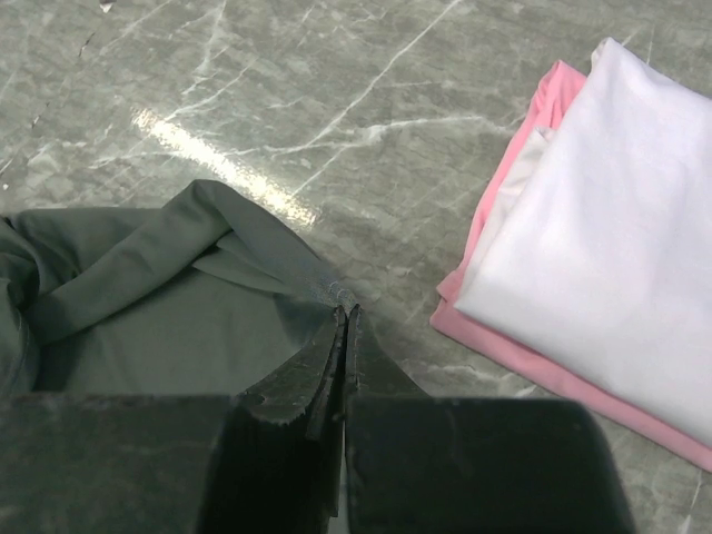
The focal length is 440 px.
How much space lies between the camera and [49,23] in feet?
1.111

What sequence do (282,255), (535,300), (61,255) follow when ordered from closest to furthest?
(535,300), (282,255), (61,255)

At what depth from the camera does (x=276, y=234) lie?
0.282 m

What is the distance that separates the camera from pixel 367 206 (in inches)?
12.62

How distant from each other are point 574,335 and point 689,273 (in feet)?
0.276

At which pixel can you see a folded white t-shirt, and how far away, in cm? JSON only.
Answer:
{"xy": [612, 234], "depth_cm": 26.7}

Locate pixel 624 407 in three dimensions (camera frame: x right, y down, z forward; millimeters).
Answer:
(168, 92, 280)

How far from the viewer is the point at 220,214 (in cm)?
30.1

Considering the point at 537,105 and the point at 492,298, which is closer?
the point at 492,298

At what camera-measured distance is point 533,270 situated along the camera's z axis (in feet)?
0.860

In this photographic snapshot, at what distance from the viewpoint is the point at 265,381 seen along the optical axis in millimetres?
87

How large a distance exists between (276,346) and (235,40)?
23.4cm

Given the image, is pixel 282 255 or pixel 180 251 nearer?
pixel 282 255

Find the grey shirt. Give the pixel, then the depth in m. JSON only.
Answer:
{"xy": [145, 323], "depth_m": 0.323}

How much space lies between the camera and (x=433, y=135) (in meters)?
0.323

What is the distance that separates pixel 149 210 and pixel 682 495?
0.428m

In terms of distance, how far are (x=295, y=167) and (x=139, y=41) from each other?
0.522 feet

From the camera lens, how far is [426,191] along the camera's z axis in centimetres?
32.0

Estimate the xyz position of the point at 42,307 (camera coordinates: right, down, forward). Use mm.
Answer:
(-218, 29, 294)
